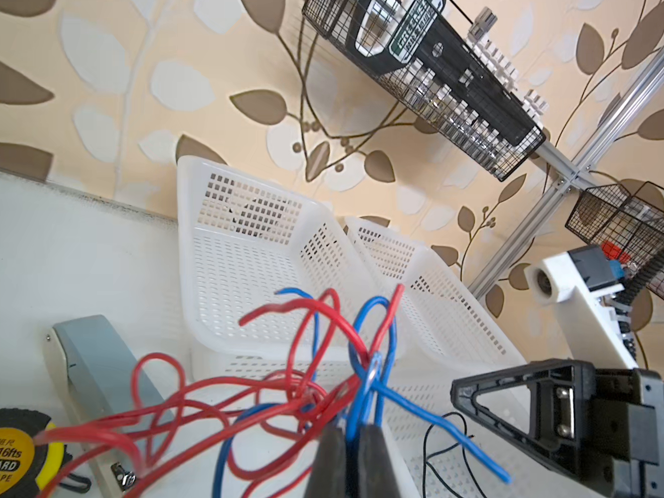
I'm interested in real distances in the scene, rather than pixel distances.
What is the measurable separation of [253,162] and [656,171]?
81.8 centimetres

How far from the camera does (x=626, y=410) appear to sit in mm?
174

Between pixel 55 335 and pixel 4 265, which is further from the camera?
pixel 4 265

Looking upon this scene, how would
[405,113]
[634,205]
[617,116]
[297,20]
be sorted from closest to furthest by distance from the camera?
[297,20] < [405,113] < [634,205] < [617,116]

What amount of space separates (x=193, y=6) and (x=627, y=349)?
0.56m

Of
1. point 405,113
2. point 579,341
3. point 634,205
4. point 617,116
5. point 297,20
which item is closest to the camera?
point 579,341

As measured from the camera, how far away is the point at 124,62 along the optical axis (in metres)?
0.46

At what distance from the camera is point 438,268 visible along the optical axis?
2.420 feet

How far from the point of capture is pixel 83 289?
385mm

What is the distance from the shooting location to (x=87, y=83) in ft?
1.52

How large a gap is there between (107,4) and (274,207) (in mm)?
321

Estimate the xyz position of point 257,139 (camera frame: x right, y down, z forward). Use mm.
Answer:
(-118, -167, 558)

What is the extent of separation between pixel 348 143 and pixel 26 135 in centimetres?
45.5

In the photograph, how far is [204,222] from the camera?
55.9 centimetres

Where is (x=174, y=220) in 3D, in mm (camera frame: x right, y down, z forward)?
(-254, -43, 564)

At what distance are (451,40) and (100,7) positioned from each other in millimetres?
423

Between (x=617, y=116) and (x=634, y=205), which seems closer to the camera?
(x=634, y=205)

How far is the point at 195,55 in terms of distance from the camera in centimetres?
47.5

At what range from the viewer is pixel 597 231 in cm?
66.9

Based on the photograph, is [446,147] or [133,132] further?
[446,147]

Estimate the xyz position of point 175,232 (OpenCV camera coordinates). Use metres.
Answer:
(-0.241, -0.024, 0.540)

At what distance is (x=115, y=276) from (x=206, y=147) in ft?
0.75

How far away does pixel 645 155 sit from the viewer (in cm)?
68.8
